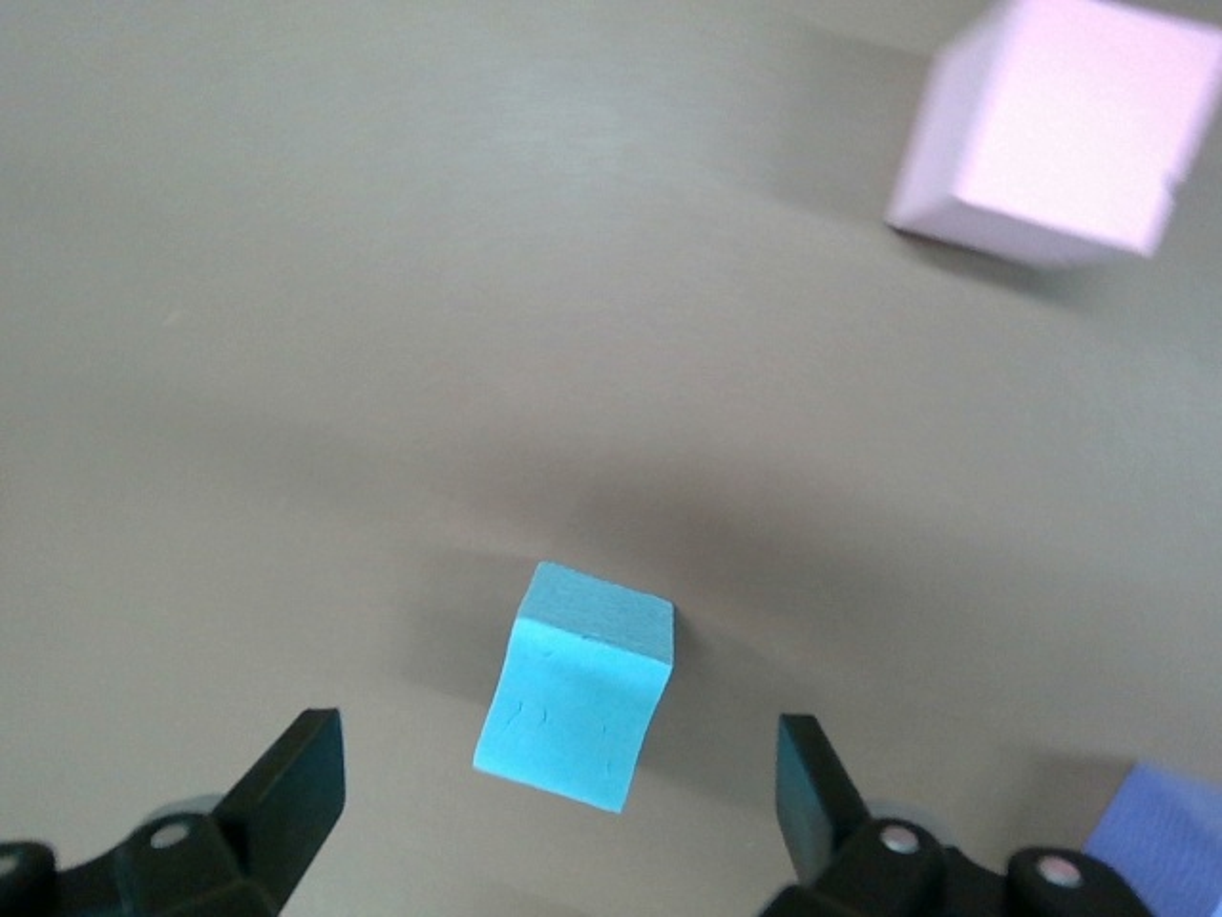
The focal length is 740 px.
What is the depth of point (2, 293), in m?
0.307
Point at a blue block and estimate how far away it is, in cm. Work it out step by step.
Location: (592, 640)
Opposite edges: (547, 789), (612, 583)
Apparent size = √((612 - 547)² + (789 - 583)²) = 216 px
Physical size ≈ 8.2 cm
Depth = focal length × physical size / apparent size = 740 × 8.2 / 216 = 28.1 cm
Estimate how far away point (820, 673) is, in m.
0.316
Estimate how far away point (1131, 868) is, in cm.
29.1
